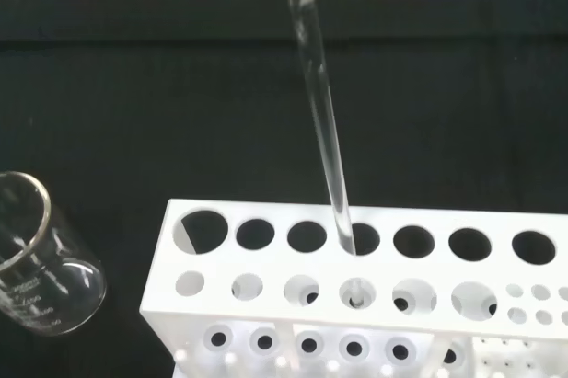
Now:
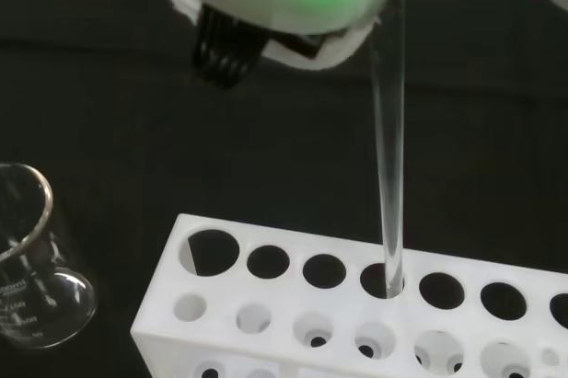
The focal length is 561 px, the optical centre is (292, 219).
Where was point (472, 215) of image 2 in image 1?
[445, 161]
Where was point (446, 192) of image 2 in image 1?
[420, 142]
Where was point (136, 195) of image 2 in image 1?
[127, 179]
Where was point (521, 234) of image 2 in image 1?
[492, 173]
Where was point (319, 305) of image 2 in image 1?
[305, 268]
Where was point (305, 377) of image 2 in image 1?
[303, 330]
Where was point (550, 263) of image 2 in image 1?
[520, 198]
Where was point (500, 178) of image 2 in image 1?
[469, 122]
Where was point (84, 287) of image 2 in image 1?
[91, 272]
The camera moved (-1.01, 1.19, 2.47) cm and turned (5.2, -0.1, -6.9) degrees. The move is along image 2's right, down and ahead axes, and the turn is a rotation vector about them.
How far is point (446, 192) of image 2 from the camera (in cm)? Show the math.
Match in image 1: (420, 142)
Lens distortion: small
With the camera's turn undone = (420, 142) rotated by (-5.2, 0.1, 6.9) degrees = (425, 209)
Disparity in x = 425 - 446 = -21 px
Pixels from centre = 425 - 292 = 133 px
Depth = (focal length * move right - pixels from centre * move ahead) / disparity = (561 * (-1.01) - 133 * 2.47) / (-21) = (-566.61 - 328.51) / (-21) = -895.12 / (-21) = 42.6 cm
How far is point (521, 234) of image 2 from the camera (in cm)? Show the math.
Match in image 1: (492, 173)
Lens distortion: small
With the camera's turn undone = (492, 173) rotated by (-5.2, 0.1, 6.9) degrees = (494, 248)
Disparity in x = 494 - 521 = -27 px
Pixels from centre = 494 - 292 = 202 px
Depth = (focal length * move right - pixels from centre * move ahead) / disparity = (561 * (-1.01) - 202 * 2.47) / (-27) = (-566.61 - 498.94) / (-27) = -1065.55 / (-27) = 39.5 cm
